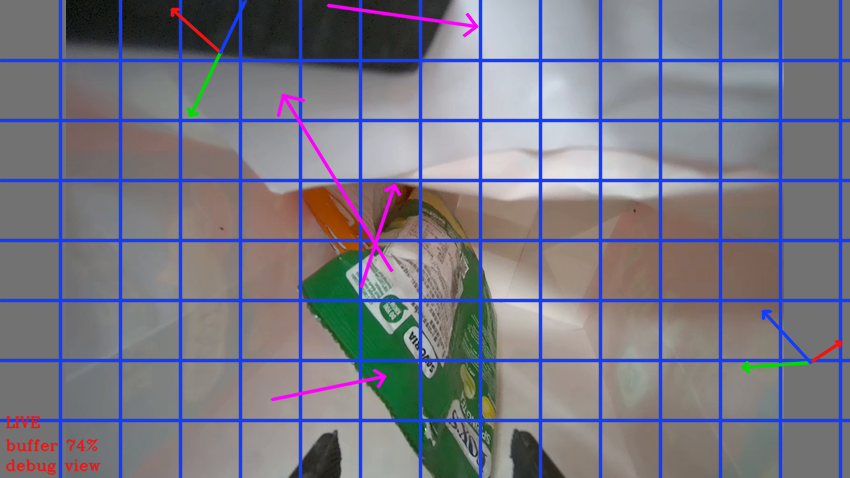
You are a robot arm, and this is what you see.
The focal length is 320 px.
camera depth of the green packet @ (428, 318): 13.1 cm
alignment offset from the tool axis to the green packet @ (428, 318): Left by 0.0 cm, up by 1.1 cm
